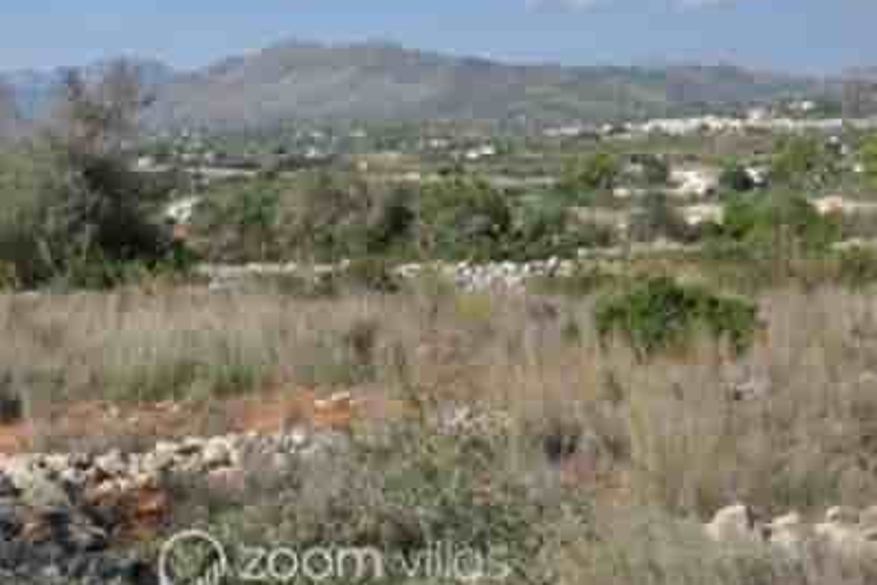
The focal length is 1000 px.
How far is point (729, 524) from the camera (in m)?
4.027
